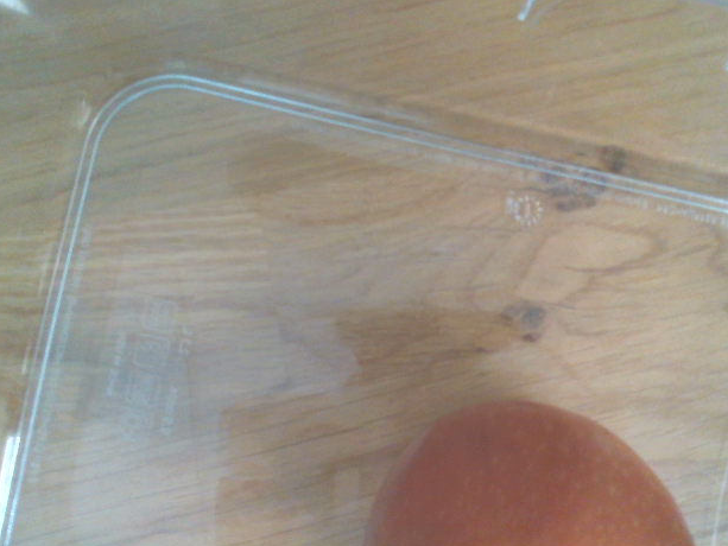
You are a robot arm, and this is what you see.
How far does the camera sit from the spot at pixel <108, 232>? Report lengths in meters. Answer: 0.195 meters.
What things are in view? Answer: Reddish-orange fruit, clear plastic container, wooden surface
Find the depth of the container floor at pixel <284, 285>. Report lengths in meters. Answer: 0.198 meters.
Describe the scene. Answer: A clear plastic container with rounded corners and faint embossed markings sits on a wooden surface with visible grain and knots. A round, reddish-orange fruit with pale speckles, possibly an apple, is partly visible at the bottom of the view. The image is slightly blurry.
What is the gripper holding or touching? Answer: Nothing visible; no gripper is in view.
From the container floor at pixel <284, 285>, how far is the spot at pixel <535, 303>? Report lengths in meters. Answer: 0.070 meters.
